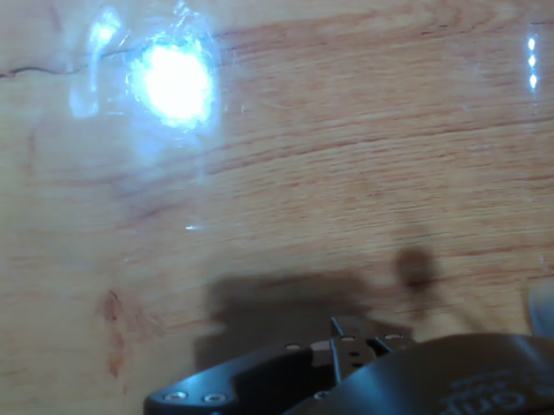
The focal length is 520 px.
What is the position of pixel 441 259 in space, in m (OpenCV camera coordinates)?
(0.104, 0.033, 0.335)

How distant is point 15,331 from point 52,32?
0.558ft

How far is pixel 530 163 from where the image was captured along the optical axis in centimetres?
34.1

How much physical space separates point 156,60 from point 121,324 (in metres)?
0.155

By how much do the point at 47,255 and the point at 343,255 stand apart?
174mm

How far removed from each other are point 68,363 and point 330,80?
228 mm

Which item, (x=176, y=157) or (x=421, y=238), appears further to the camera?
(x=421, y=238)

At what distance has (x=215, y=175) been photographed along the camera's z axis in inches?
12.14

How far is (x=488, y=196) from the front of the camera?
33.8 centimetres

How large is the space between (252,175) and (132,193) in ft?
0.233

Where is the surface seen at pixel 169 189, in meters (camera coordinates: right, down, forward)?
(-0.063, -0.011, 0.304)

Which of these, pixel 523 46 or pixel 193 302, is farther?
pixel 523 46

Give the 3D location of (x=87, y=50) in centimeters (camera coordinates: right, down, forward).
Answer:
(-10.7, -8.9, 29.2)

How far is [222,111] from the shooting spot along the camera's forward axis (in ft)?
1.007

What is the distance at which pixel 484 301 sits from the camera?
342mm

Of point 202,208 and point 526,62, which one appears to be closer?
point 202,208

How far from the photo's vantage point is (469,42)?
0.329 meters

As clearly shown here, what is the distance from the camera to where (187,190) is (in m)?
0.306

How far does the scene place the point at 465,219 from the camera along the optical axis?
1.103 feet

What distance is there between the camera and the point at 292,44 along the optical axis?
0.311 m

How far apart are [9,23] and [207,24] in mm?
108
